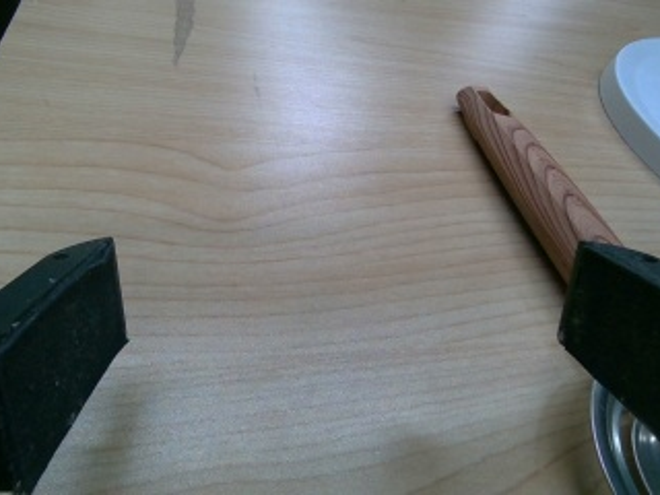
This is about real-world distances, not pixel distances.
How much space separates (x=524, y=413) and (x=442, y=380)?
0.024 metres

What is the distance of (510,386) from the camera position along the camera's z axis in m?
0.130

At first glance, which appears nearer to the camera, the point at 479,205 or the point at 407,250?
the point at 407,250

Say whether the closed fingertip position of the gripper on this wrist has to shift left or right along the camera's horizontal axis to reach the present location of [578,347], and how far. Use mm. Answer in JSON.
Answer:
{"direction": "right", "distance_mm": 44}

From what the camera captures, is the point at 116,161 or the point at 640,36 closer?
the point at 116,161

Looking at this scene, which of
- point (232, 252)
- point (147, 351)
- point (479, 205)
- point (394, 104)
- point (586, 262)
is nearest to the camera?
point (586, 262)

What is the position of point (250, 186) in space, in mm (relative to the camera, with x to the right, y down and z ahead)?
(-28, -21, 155)

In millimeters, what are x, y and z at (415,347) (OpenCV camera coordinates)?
(24, 29, 130)

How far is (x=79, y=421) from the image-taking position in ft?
0.320

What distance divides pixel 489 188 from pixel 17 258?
166 mm

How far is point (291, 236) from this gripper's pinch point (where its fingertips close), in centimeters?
3.6

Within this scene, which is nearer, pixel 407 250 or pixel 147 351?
pixel 147 351

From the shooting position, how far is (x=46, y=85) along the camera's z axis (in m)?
0.164

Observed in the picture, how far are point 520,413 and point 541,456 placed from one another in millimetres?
11

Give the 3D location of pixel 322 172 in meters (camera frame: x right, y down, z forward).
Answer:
(-0.003, -0.028, 0.168)

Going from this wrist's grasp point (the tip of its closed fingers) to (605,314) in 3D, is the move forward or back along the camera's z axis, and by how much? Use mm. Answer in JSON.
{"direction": "back", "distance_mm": 36}

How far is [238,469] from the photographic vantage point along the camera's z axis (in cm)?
10.0

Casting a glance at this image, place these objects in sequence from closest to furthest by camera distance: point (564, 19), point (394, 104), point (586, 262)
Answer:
1. point (586, 262)
2. point (394, 104)
3. point (564, 19)

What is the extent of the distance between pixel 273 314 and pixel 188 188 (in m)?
0.054

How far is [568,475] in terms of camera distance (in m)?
0.118

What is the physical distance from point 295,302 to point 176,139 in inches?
3.12

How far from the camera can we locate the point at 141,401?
0.103 metres

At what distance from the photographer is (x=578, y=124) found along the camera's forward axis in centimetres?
23.2

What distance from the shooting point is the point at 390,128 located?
0.637 ft

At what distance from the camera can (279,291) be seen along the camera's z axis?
0.131 meters

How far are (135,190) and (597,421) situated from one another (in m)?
0.149

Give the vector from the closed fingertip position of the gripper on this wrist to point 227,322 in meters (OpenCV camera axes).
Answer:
(-0.029, 0.013, 0.008)
